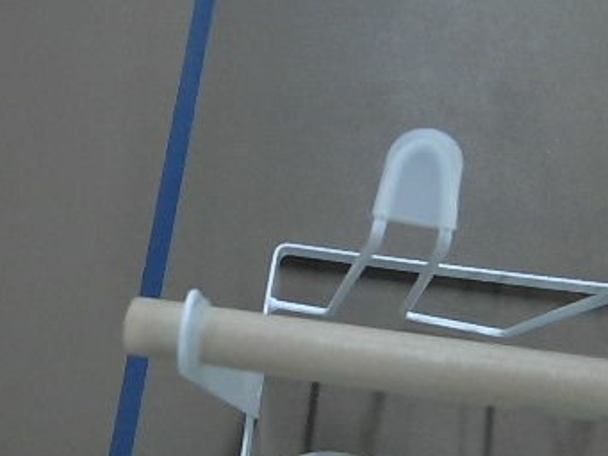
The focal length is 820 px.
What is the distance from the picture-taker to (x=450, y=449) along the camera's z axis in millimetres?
338

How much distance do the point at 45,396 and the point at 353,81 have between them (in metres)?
0.200

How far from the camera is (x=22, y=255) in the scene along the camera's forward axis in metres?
0.373

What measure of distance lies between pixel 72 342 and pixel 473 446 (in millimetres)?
178

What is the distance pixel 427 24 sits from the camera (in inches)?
15.60

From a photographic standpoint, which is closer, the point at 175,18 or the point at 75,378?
the point at 75,378

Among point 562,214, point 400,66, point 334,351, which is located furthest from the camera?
point 400,66

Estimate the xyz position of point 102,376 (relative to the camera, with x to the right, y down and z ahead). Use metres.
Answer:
(-0.088, 0.065, 0.354)

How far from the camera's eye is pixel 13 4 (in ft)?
1.351

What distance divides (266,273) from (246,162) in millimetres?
54

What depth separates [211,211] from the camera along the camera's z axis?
374mm

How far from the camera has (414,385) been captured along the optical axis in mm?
180

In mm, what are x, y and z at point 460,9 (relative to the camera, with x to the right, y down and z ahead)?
(73, -102, 398)

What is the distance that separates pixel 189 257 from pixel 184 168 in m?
0.043

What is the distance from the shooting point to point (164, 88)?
394 millimetres

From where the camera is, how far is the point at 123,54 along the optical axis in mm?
400

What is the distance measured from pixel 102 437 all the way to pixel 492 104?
0.228m

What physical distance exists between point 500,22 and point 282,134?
0.374 ft

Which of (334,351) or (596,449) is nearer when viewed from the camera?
(334,351)

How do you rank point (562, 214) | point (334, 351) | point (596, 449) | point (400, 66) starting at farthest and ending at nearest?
point (400, 66), point (562, 214), point (596, 449), point (334, 351)

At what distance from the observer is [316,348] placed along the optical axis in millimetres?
181

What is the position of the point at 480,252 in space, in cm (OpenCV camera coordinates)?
(7.6, 1.1, 36.2)

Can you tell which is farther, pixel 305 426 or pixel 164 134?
pixel 164 134
